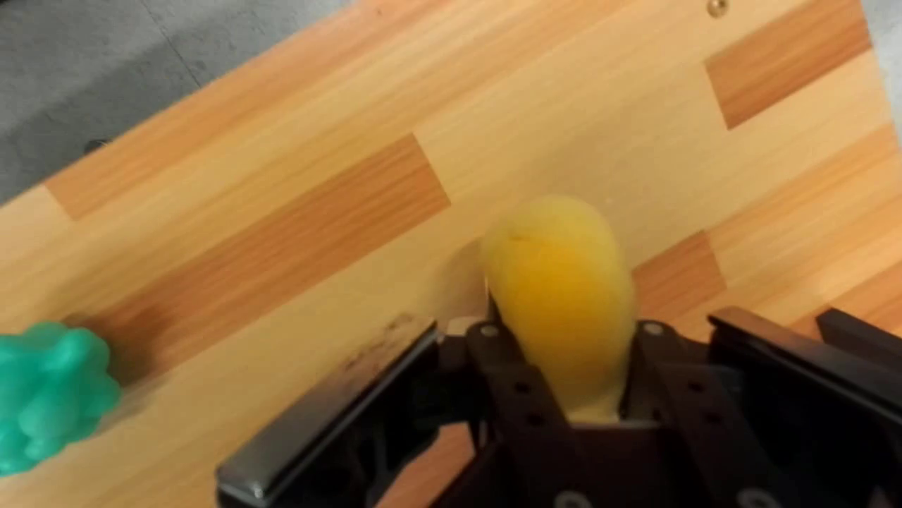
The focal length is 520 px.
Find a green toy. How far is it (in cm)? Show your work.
Location: (60, 390)
Endpoints: (60, 324), (60, 451)
Size in the image = 451 - 324 = 127 px
Actual size ≈ 4.2 cm
Depth = focal length · actual size / size in the image = 520 · 4.2 / 127 = 17.2 cm
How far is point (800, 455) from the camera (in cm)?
10.5
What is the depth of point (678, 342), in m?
0.13
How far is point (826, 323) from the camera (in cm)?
21.9
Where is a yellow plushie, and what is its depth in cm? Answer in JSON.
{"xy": [559, 281], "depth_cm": 14.6}
